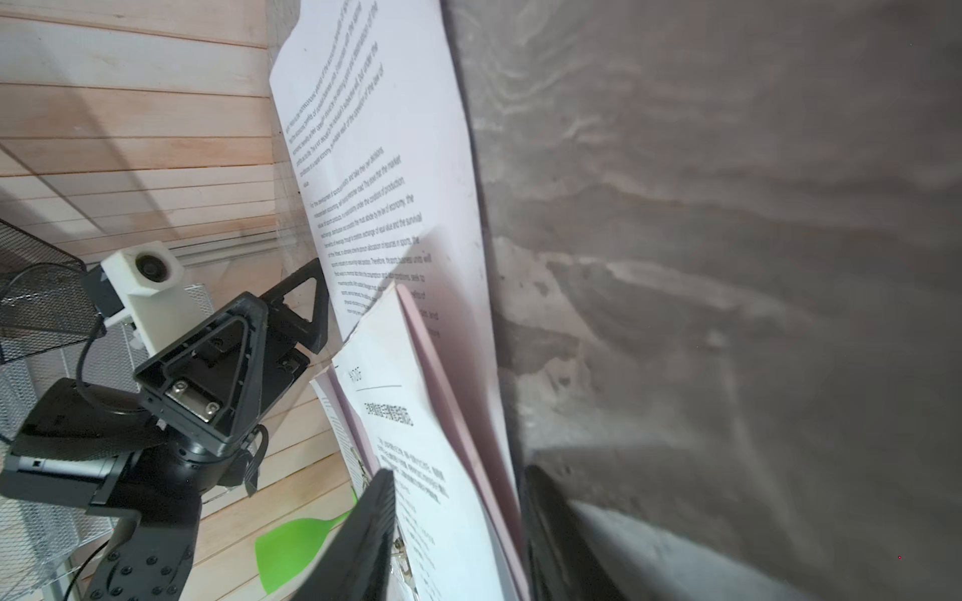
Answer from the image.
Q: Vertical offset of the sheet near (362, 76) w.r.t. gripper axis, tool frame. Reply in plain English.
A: That's 9.9 cm up, gripper frame.
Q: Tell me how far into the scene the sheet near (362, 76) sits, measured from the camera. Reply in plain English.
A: Roughly 11.9 cm from the viewpoint.
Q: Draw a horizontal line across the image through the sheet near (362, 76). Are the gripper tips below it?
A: Yes.
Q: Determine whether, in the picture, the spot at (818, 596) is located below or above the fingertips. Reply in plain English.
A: In the picture, the spot at (818, 596) is below the fingertips.
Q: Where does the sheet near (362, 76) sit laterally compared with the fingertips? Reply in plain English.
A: 3.2 cm left, roughly.
